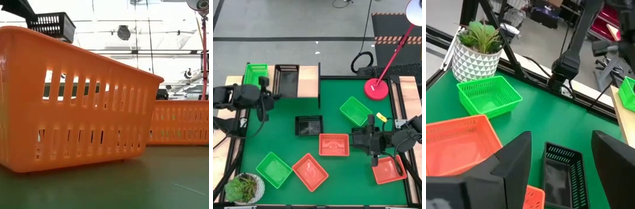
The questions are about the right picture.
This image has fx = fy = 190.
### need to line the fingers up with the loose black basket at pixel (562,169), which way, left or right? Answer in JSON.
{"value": "right"}

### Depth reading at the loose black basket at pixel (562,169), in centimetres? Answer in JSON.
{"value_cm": 50.0}

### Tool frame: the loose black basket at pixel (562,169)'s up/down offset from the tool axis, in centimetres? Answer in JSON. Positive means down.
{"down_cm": 27.6}

